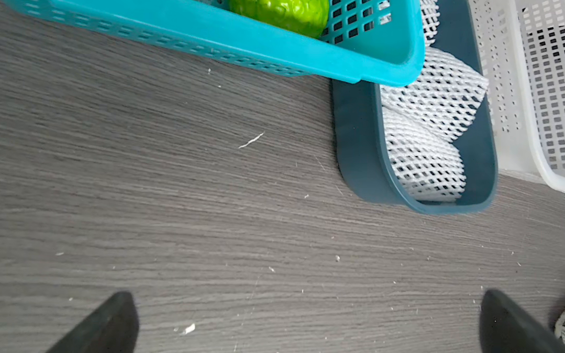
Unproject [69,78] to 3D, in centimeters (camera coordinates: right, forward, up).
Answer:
(-12.1, 20.1, 5.4)

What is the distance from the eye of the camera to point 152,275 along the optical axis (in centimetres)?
21.7

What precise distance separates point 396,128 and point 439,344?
19.5 cm

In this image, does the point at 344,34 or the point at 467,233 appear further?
the point at 467,233

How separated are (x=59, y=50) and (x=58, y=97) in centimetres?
2.6

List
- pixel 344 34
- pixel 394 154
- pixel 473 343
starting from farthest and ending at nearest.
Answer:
pixel 473 343 > pixel 394 154 > pixel 344 34

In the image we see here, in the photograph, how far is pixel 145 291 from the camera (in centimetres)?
21.4

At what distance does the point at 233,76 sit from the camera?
258 millimetres

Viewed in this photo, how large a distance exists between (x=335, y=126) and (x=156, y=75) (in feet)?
0.49

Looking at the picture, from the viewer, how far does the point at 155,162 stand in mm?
223

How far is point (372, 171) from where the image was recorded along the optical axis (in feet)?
0.84

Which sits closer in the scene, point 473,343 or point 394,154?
point 394,154

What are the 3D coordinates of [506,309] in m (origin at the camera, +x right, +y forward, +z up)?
(0.054, 0.088, -0.029)

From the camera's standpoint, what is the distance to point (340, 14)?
256 mm

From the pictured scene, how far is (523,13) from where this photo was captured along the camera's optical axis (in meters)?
0.52

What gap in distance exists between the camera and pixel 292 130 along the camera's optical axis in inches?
11.10

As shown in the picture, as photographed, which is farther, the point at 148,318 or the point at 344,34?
the point at 344,34

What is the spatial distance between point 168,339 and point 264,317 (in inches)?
2.44

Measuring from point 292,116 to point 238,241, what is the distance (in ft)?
0.33

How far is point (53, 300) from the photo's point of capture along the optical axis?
0.19m

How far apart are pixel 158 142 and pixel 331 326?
0.584ft

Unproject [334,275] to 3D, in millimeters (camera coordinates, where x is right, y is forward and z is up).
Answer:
(42, 289, -70)

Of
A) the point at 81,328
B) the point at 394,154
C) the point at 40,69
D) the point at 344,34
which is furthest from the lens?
the point at 394,154
